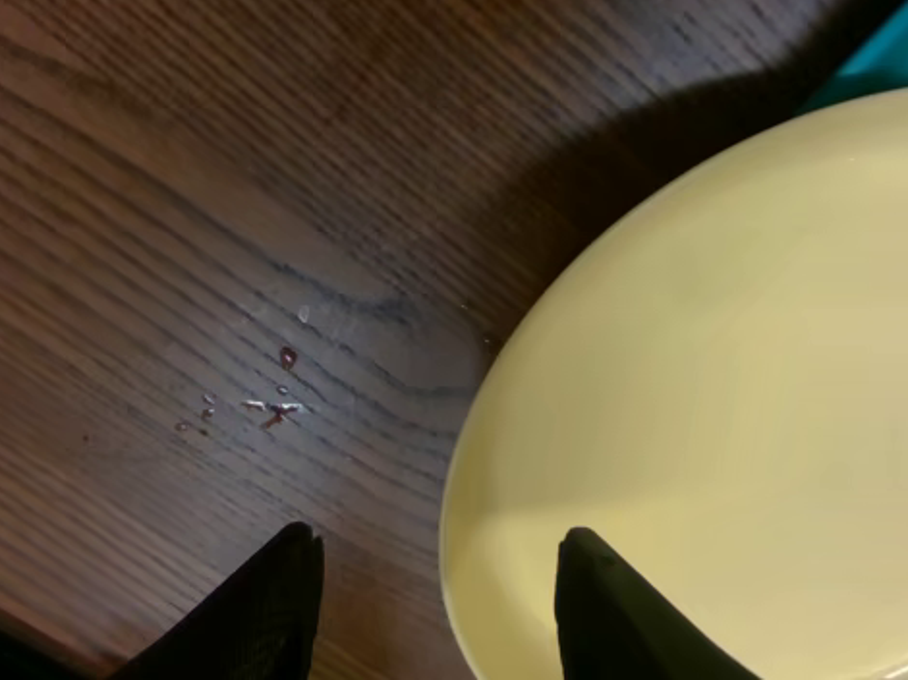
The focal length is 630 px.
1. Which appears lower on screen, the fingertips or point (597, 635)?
In the photo, point (597, 635) appears lower than the fingertips.
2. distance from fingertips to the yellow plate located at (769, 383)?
It's 10.0cm.
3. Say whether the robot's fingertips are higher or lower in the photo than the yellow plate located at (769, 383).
The robot's fingertips are lower in the photo.
